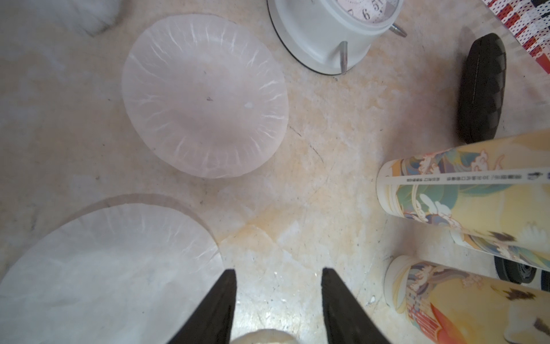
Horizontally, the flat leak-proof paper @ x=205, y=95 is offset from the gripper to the left.
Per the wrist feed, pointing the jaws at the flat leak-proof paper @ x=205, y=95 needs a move up.
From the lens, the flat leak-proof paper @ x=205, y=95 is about 151 millimeters away.
